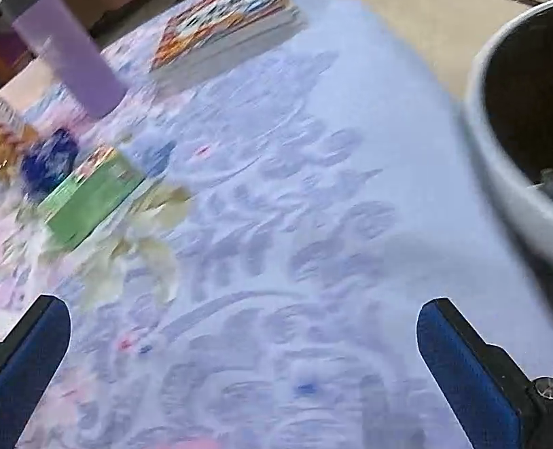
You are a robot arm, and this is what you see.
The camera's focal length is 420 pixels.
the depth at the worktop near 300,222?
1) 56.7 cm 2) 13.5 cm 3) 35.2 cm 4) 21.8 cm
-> 4)
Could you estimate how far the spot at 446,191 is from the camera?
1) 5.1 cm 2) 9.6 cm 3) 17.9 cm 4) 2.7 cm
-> 3)
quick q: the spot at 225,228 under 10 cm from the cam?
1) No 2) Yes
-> 1)
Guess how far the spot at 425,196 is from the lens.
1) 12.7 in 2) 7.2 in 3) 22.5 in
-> 2)
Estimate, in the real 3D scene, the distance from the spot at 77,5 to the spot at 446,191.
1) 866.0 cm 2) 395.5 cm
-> 2)
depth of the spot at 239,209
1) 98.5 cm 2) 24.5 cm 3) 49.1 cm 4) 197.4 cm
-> 2)
